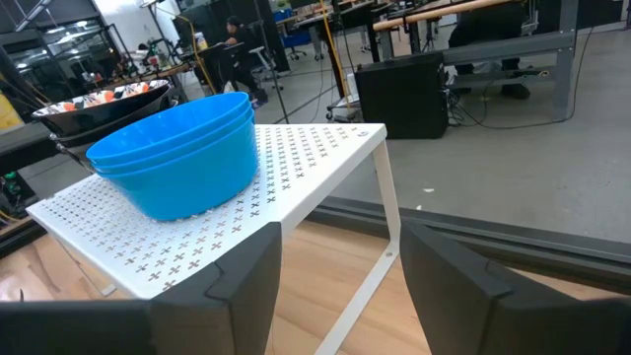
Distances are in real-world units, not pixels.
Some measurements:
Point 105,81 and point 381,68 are 4.6 metres apart.
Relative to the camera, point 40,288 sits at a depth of 0.5 metres.
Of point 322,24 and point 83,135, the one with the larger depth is point 322,24.
